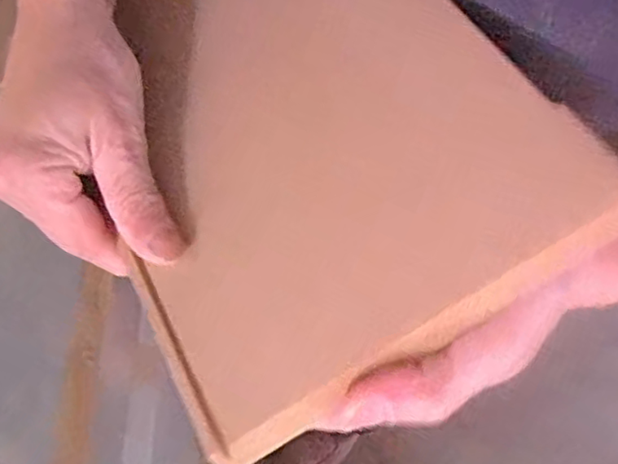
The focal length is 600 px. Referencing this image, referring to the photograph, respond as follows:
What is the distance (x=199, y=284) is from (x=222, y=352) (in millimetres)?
31

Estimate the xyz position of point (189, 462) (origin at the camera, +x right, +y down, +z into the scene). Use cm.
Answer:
(-6.8, 12.7, 34.1)

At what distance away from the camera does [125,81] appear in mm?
267

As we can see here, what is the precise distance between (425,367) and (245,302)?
0.256 feet

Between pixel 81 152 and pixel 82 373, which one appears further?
pixel 82 373

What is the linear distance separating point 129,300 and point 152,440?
0.085 metres

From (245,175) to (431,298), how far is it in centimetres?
10.2

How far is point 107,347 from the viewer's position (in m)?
0.363

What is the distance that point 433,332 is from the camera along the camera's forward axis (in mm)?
241

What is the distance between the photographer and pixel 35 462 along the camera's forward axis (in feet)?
1.082

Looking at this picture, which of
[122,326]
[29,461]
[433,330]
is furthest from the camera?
[122,326]

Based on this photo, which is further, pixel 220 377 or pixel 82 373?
pixel 82 373

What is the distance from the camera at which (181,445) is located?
34.3 cm

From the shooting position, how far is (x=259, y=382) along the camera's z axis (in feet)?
0.813

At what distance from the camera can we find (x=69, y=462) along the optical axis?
0.332 meters

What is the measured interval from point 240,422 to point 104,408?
140 millimetres

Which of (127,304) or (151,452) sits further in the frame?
(127,304)

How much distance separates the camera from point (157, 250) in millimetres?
257

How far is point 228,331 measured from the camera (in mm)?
257

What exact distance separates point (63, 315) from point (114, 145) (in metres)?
0.162

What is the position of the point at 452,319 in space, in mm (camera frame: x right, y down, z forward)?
(54, 33, 241)

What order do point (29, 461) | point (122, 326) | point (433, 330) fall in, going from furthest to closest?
point (122, 326), point (29, 461), point (433, 330)

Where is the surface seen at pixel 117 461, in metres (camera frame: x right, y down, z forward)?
(-0.107, 0.125, 0.334)
